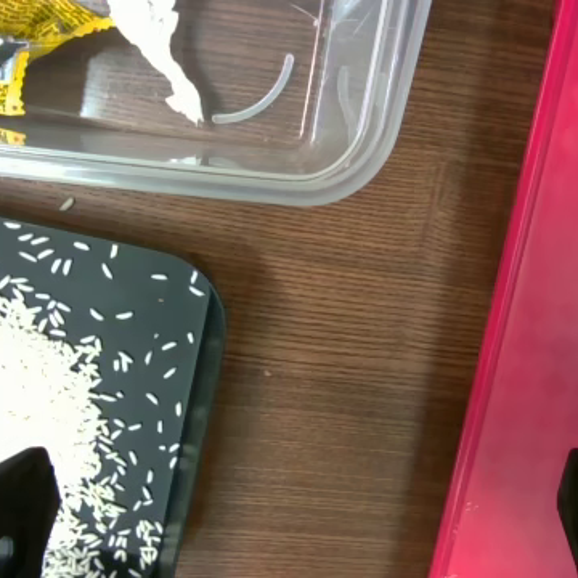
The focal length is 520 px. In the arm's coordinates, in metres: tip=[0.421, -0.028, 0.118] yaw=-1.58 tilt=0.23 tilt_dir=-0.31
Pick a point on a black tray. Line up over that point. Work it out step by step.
Black tray: at (174, 304)
Spot straight below the gripper: (288, 300)
Gap right in the image ≈ -0.047 m
Gap up in the image ≈ 0.000 m
Image right, in the arm's axes = (cos(yaw), sin(yaw)) = (cos(-1.58), sin(-1.58)) = (-0.009, -1.000)
Image up, in the arm's axes = (-sin(yaw), cos(yaw)) = (1.000, -0.009)
Move = gap right * image right + gap up * image up = -0.047 * (-0.009, -1.000) + 0.000 * (1.000, -0.009) = (0.000, 0.047) m
Target = tip + move = (0.421, -0.028) + (0.000, 0.047) = (0.421, 0.019) m
Length of the move = sqrt(0.000^2 + 0.047^2) = 0.047 m
Already lined up (within 0.02 m)? 0.047 >= 0.02, so no
